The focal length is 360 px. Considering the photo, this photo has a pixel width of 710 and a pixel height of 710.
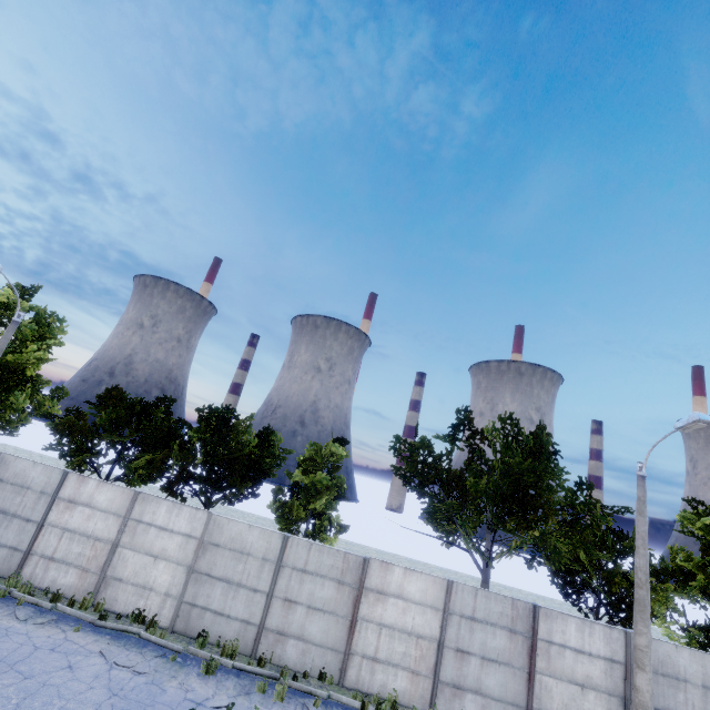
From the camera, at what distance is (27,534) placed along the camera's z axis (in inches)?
499

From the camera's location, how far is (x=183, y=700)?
29.2 feet

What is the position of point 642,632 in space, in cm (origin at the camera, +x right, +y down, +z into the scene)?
(843, 814, 1040)

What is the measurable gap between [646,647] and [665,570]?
6.73 m

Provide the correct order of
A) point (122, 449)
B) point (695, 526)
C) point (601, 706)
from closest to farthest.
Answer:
1. point (601, 706)
2. point (695, 526)
3. point (122, 449)

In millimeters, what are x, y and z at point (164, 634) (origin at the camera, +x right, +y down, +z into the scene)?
(-6172, 9051, 11516)

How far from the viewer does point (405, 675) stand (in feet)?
37.0

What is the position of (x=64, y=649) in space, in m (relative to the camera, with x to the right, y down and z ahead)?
(-7.83, 7.95, 9.59)

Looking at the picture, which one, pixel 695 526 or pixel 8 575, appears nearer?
pixel 8 575

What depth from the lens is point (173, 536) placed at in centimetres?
1262

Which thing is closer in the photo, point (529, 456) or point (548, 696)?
point (548, 696)

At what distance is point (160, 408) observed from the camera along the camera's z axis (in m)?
17.8

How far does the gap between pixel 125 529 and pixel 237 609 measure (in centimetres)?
491

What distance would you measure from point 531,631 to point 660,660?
13.3 ft

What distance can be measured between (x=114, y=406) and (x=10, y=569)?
7.26 meters

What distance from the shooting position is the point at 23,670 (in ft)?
27.9

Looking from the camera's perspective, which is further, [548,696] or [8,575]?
[8,575]

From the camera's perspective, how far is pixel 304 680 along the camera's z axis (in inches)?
434

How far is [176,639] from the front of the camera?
37.4 feet

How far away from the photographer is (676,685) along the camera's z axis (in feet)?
36.5

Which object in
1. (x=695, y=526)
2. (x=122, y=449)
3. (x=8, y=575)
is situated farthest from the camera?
(x=122, y=449)

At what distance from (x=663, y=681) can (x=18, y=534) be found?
22.1 metres

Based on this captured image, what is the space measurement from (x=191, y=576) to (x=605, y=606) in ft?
56.3
